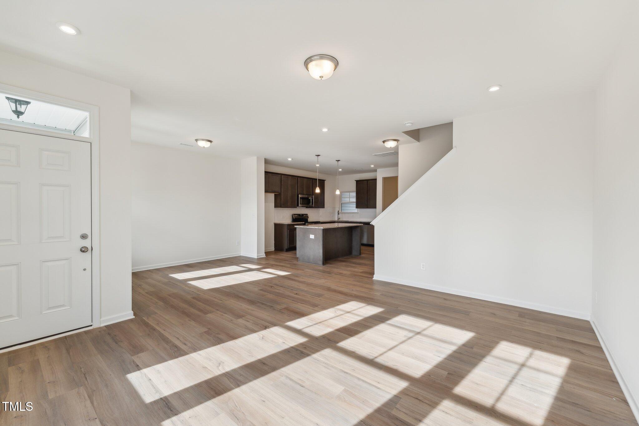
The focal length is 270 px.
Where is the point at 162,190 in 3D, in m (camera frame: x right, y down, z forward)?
(-3.59, -0.52, 6.14)

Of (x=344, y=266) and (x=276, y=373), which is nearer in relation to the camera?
(x=276, y=373)

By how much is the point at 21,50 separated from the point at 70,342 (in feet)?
9.18

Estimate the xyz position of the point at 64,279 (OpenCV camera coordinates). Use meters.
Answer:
(-2.70, 0.70, 2.85)

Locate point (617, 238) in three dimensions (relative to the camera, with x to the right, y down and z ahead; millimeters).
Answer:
(2457, 214, 2221)

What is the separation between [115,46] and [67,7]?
469 millimetres

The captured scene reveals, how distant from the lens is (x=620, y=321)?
2117 mm

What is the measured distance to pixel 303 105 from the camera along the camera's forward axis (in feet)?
12.2

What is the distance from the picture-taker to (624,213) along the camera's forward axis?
2.07 m

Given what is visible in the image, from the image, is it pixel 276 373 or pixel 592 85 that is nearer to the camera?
pixel 276 373

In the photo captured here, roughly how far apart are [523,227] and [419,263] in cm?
157

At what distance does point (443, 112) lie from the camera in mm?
3930

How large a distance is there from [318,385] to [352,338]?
0.83 meters

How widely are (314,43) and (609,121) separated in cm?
286

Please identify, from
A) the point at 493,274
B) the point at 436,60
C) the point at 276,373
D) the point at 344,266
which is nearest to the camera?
the point at 276,373

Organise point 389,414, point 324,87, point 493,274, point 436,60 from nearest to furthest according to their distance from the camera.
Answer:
point 389,414 → point 436,60 → point 324,87 → point 493,274

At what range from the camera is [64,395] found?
193 centimetres

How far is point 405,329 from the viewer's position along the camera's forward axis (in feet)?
9.72

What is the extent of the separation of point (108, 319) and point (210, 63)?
3067 mm

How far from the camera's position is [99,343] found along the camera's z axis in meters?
2.67

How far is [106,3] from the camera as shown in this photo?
1884 mm

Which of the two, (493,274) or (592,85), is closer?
(592,85)

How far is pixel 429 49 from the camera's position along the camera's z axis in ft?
7.98
